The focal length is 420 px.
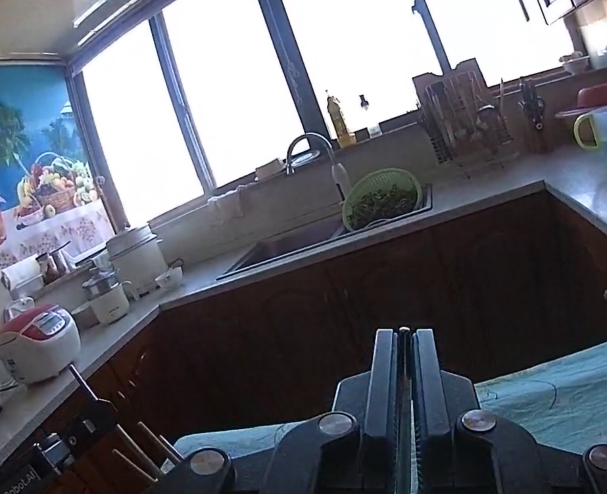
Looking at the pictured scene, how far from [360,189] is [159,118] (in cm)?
128.1

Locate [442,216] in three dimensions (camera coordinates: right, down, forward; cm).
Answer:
(39.8, -8.6, 114.8)

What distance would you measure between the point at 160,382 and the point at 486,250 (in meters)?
1.214

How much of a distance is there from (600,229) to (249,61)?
5.799 feet

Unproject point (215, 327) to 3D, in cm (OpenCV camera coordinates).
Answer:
(-32.9, 29.3, 149.6)

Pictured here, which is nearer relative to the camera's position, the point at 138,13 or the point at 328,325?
the point at 328,325

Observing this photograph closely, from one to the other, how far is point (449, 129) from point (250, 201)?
3.117 ft

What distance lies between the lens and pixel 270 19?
5.921ft

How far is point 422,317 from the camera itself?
1.264 metres

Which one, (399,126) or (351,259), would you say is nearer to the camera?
(351,259)

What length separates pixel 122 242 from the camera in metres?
1.831

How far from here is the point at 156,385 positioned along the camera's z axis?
1398mm

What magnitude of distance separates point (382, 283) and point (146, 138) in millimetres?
1647

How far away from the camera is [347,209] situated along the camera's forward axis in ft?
5.031

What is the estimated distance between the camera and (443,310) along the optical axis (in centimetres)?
123.9

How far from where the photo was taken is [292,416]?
1.543 metres

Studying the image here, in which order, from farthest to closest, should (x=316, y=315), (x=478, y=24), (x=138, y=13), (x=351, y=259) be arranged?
(x=138, y=13), (x=478, y=24), (x=316, y=315), (x=351, y=259)

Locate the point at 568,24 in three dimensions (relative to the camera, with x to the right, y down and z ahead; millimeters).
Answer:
(1139, -1019, 1393)

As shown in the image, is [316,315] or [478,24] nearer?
[316,315]

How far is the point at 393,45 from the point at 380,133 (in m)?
0.434

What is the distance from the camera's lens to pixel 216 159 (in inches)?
83.79

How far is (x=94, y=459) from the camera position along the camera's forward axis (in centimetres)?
103.4

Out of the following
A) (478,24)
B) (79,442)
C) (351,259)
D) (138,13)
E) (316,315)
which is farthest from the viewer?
(138,13)
